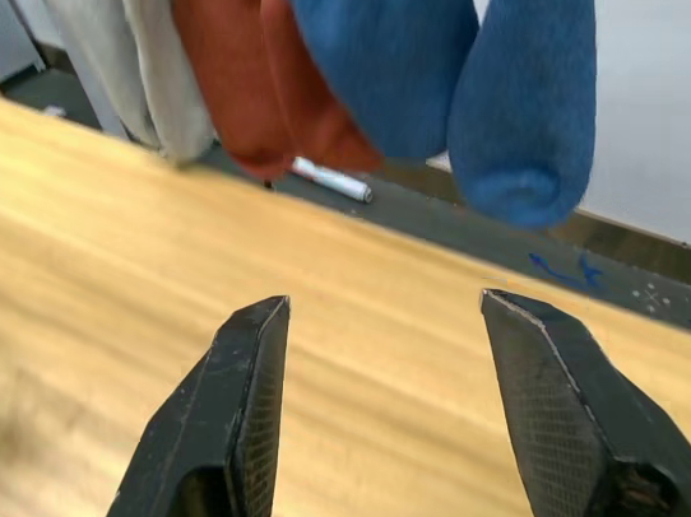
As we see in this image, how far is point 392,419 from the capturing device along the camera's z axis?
0.29 meters

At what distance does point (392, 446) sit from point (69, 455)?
0.588 ft

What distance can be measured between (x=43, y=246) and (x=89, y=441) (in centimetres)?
17.0

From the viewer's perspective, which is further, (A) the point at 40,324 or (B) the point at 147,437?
(A) the point at 40,324

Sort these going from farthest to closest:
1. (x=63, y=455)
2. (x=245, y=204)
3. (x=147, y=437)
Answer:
(x=245, y=204) > (x=63, y=455) > (x=147, y=437)

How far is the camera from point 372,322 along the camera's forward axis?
12.96 inches

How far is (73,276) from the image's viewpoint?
1.173ft

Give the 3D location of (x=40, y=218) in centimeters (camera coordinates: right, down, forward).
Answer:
(-24.3, -3.2, 39.5)

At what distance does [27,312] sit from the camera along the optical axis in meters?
0.34

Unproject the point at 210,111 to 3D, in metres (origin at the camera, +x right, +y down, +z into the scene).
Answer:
(-0.107, -0.117, 0.396)

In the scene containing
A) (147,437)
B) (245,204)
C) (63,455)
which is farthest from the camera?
(245,204)

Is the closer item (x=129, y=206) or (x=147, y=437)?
(x=147, y=437)

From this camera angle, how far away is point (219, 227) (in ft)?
1.26

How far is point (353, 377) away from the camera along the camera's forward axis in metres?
0.30

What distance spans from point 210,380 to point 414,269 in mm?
295

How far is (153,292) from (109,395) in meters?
0.08

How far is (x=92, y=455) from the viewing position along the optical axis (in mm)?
276

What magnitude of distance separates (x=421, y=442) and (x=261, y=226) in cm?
19.6

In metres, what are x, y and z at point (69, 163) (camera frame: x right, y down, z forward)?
(-0.241, -0.083, 0.433)

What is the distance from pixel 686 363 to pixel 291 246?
263mm

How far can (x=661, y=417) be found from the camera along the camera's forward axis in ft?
0.20

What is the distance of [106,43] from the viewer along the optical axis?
33.1cm

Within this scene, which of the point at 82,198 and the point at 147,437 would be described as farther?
the point at 82,198
